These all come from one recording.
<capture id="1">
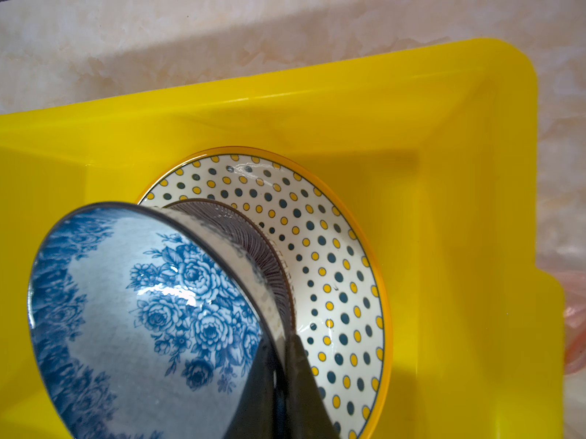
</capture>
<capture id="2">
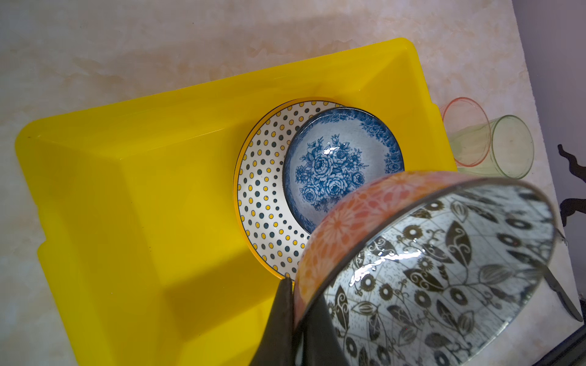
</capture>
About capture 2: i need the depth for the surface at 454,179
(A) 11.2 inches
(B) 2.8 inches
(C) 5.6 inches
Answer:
B
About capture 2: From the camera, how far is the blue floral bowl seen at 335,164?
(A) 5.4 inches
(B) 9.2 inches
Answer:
B
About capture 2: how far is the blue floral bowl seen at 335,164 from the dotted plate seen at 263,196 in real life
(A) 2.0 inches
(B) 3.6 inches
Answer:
B
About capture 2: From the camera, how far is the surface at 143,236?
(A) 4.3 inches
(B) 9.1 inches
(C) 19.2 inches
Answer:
B
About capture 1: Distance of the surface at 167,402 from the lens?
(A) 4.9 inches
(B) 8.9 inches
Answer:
A
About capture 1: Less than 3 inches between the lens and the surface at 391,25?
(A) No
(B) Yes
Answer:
A
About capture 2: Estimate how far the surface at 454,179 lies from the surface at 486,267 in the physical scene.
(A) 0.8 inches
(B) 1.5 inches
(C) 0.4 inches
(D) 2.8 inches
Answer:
D
